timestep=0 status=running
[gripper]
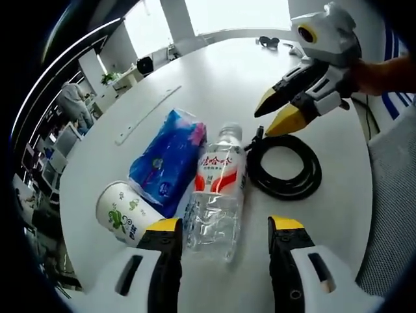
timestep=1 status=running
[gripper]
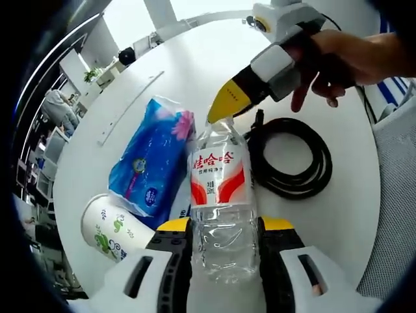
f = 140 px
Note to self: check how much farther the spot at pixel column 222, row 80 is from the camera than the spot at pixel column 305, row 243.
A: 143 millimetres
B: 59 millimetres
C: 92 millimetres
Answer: A
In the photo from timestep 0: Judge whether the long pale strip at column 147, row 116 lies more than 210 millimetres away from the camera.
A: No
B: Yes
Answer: B
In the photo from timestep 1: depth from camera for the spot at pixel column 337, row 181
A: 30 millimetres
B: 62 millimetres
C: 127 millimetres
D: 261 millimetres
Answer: C
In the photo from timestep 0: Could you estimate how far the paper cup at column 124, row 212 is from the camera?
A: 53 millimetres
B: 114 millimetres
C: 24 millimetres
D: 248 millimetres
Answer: B
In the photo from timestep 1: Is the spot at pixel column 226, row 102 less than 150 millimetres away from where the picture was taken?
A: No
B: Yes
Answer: B
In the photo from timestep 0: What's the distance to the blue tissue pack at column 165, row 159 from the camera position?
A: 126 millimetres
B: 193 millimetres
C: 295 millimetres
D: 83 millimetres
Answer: B
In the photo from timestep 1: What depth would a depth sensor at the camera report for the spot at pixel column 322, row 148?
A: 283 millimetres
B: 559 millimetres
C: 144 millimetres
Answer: C
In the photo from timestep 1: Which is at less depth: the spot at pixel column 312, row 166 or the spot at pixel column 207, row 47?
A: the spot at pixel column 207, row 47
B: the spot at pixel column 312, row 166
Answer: B
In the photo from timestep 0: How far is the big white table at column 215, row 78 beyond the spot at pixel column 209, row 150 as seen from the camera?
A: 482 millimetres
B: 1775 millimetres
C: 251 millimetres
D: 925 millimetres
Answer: C
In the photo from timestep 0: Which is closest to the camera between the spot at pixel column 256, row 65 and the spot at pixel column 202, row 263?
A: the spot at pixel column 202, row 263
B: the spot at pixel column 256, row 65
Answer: A
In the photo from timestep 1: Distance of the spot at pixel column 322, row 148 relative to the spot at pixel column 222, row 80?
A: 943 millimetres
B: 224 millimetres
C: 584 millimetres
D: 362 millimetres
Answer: B
